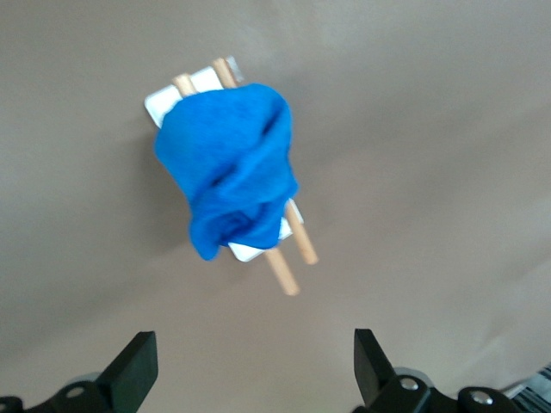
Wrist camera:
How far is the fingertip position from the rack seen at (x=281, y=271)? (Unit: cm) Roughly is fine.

18

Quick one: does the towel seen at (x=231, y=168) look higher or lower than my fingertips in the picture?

higher

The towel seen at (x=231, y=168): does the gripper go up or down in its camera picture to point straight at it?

up

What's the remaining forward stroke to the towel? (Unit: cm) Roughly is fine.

10

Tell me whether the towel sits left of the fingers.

yes

